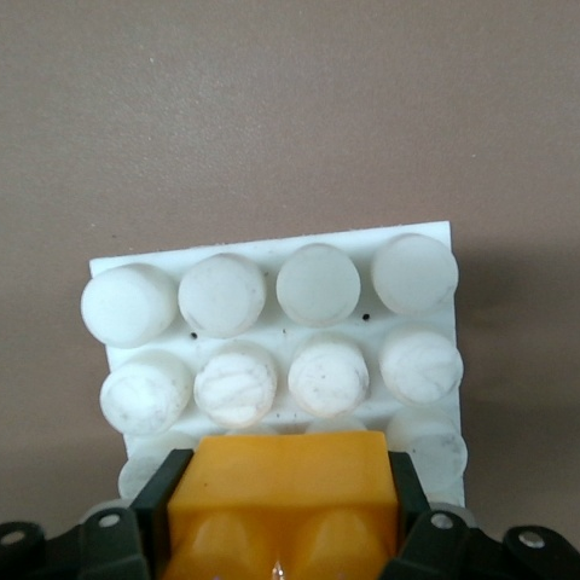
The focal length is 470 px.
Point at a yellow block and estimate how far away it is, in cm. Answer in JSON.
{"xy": [279, 506], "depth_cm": 11.8}
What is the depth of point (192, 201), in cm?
15.7
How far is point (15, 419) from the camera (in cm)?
17.4
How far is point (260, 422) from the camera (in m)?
0.163
